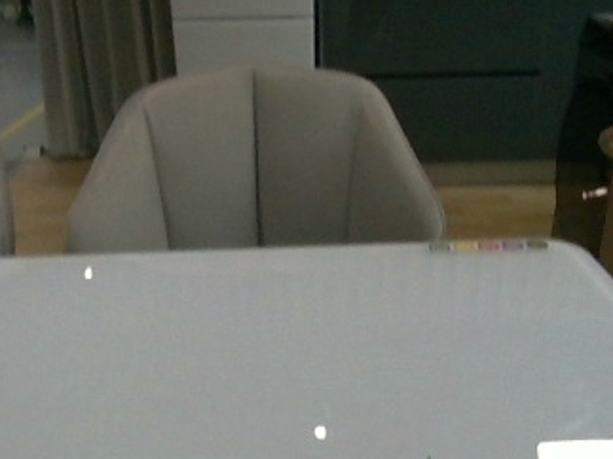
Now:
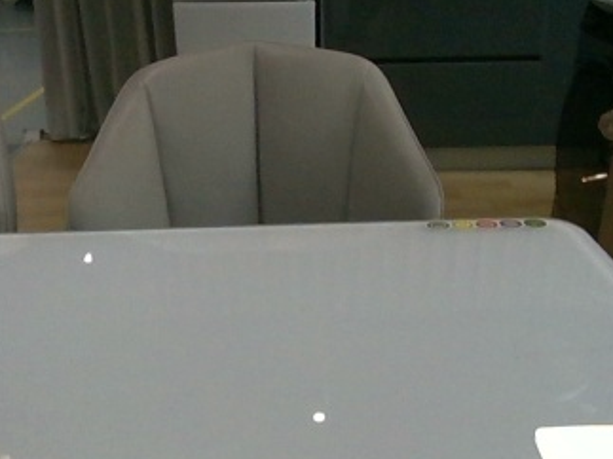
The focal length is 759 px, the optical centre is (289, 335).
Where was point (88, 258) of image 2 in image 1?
[85, 283]
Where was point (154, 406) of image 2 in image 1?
[152, 438]
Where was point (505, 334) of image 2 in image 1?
[509, 360]
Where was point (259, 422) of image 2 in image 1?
[258, 454]
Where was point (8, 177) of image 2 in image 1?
[6, 199]
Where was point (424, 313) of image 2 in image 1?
[426, 339]
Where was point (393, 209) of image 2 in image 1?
[394, 230]
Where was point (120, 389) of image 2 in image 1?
[117, 420]
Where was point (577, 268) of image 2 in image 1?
[581, 291]
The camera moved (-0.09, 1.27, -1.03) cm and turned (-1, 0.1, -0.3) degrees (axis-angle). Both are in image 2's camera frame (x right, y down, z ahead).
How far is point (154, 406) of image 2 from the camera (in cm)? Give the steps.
Same point in image 1: (152, 438)
Lens distortion: small
Without the rotation = (152, 438) rotated by (1, -0.1, 0.3) degrees = (150, 424)
Parallax in y = 424 - 406 = 18 px
Pixels from centre = 424 - 335 = 89 px
Depth = (focal length · move down - pixels from centre · move ahead) / parallax = (759 · 1.27 - 89 · (-1.03)) / 18 = (963.93 - (-91.67)) / 18 = 1055.6 / 18 = 58.6 cm
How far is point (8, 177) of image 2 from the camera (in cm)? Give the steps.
Same point in image 1: (6, 199)
Lens distortion: small
Without the rotation = (6, 199) rotated by (1, -0.1, 0.3) degrees = (4, 184)
Parallax in y = 184 - 177 = 7 px, too small to triangulate
Depth ≈ 100.9 cm
